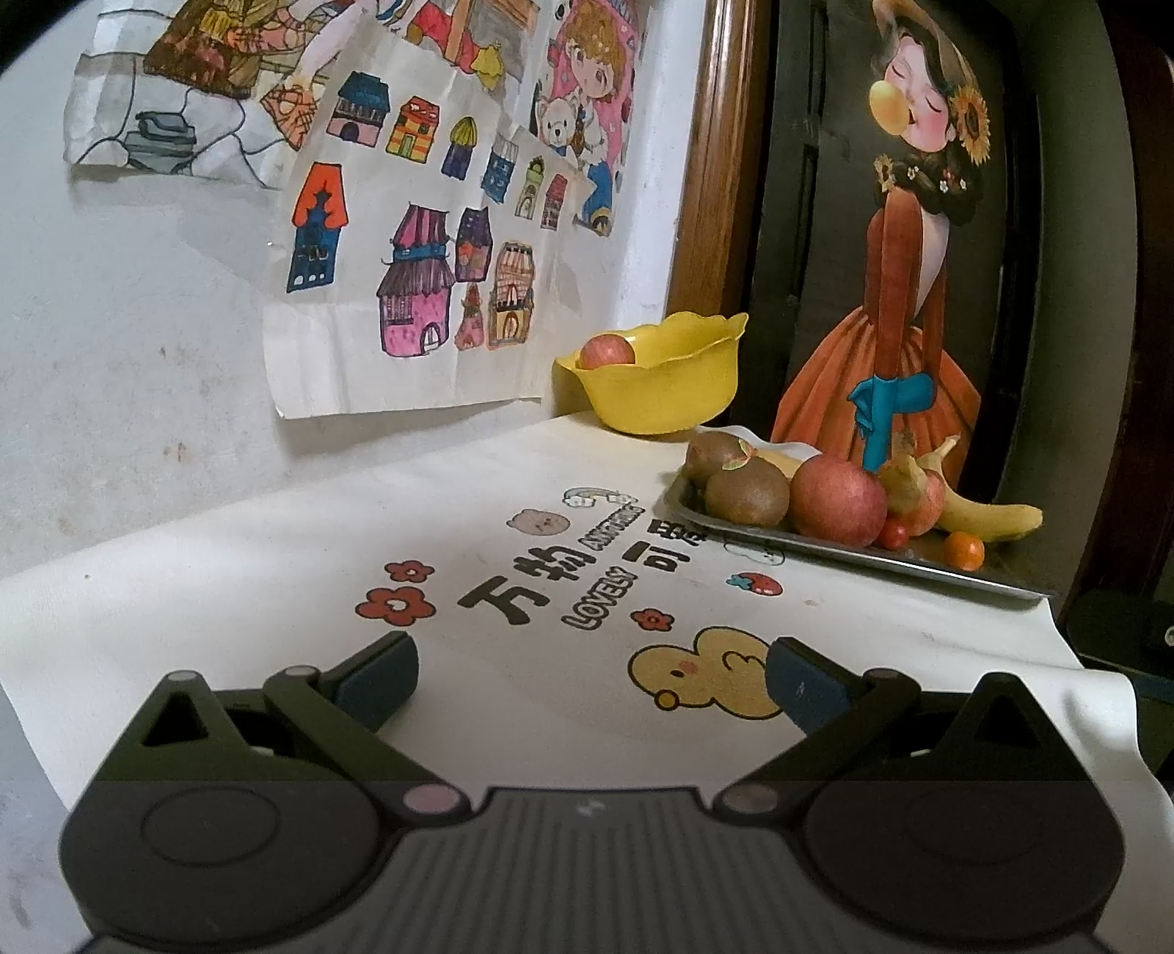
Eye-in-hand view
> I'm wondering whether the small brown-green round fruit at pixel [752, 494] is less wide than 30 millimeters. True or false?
False
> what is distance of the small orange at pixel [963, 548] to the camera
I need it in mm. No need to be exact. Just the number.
318
